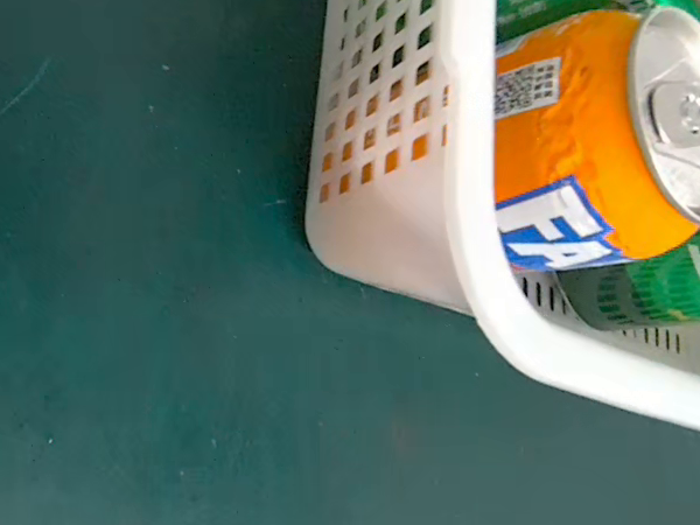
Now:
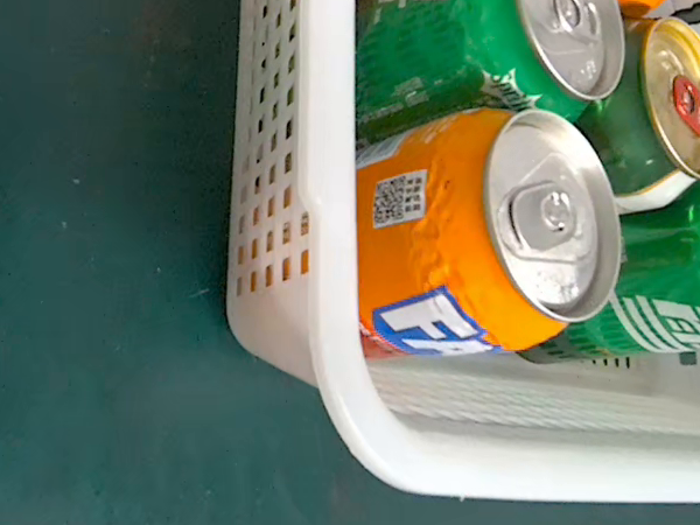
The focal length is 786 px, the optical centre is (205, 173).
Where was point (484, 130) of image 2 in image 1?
[621, 23]
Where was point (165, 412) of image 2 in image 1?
[236, 316]
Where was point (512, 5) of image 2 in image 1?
out of view
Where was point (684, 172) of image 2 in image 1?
out of view
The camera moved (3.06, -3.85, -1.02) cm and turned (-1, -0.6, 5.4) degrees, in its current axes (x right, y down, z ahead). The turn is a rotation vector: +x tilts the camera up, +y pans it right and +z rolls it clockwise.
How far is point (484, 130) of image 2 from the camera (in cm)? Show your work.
In image 1: (621, 23)
Lens distortion: small, but non-square pixels can throw off triangulation
Depth by eye: about 21.0 cm
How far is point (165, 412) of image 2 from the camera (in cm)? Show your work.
In image 1: (236, 316)
Lens distortion: small, but non-square pixels can throw off triangulation
Depth by eye: about 27.0 cm
